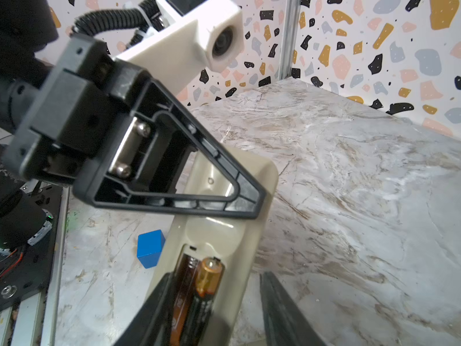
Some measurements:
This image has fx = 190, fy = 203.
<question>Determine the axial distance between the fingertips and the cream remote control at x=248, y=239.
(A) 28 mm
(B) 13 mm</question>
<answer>B</answer>
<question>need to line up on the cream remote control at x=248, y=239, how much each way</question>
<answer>right by 17 mm and up by 13 mm</answer>
